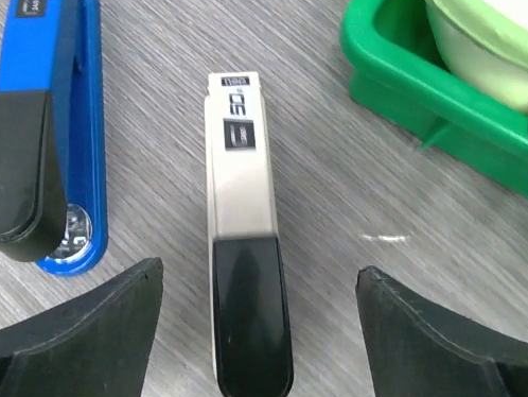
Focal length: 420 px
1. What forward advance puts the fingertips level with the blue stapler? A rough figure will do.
47 millimeters
